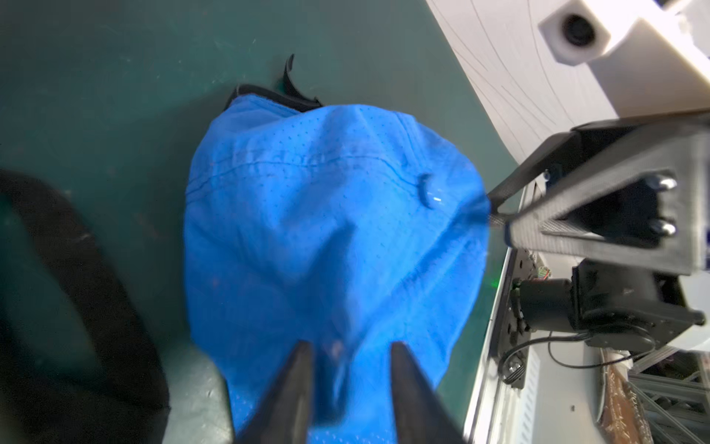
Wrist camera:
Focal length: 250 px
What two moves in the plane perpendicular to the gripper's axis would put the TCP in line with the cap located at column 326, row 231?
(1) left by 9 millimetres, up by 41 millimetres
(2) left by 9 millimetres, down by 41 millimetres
(1) left by 9 millimetres, up by 41 millimetres

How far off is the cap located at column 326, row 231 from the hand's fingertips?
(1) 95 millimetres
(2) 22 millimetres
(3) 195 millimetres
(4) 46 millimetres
(4) 46 millimetres

